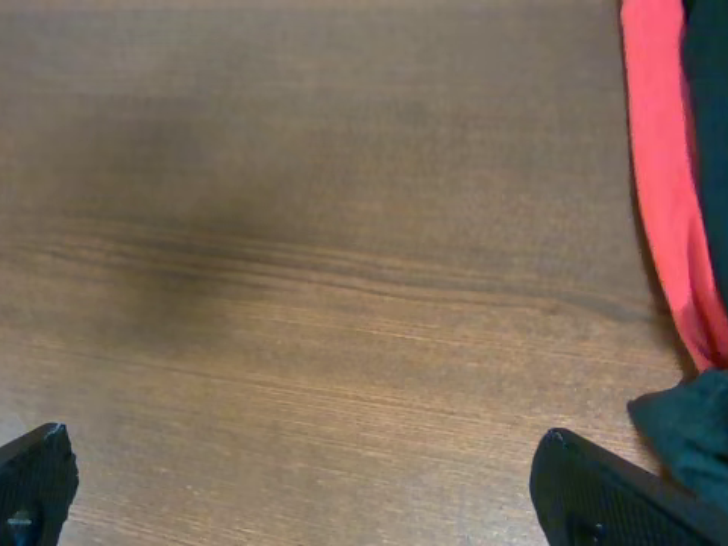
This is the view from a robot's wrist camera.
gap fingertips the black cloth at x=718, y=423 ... 11.8in.
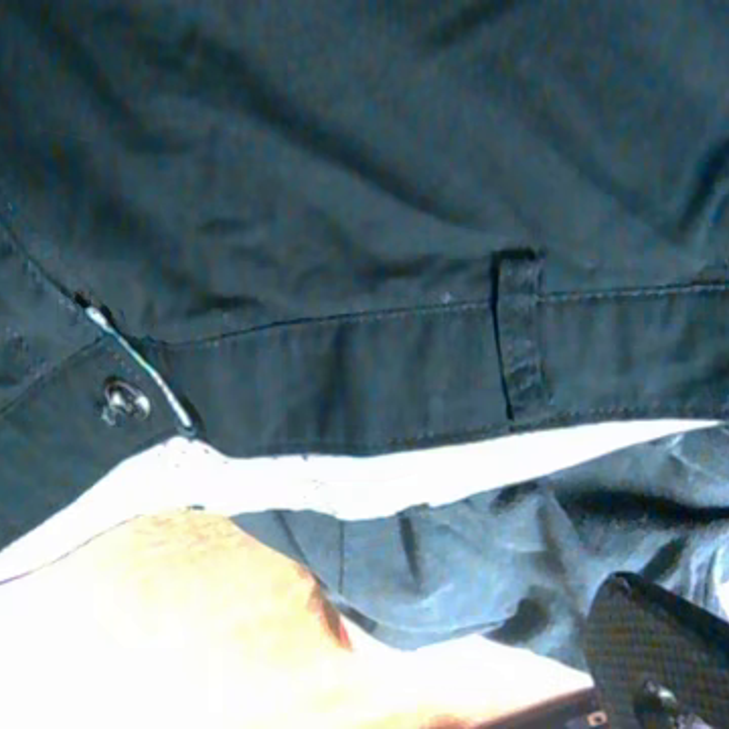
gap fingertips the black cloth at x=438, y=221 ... 5.3in.
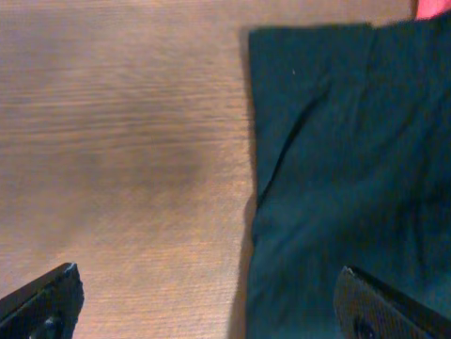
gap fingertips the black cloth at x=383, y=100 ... 6.9in.
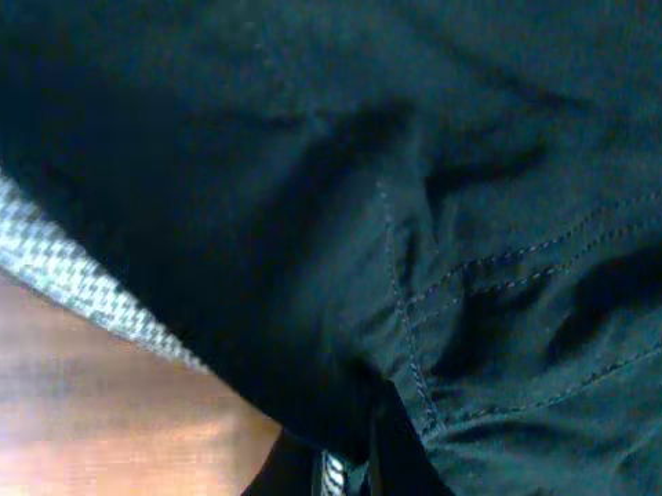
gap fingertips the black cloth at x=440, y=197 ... 2.1in.
